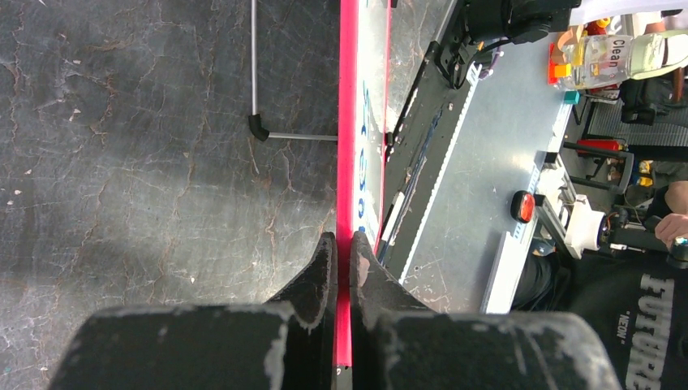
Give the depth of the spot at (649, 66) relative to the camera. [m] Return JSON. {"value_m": 0.734}
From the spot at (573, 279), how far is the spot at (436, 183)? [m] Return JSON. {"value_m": 0.707}
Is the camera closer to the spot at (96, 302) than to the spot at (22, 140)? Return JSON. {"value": false}
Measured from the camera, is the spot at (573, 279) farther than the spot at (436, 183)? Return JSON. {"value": true}
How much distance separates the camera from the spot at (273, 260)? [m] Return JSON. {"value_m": 0.352}
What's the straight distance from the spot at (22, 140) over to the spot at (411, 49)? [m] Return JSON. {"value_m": 0.401}
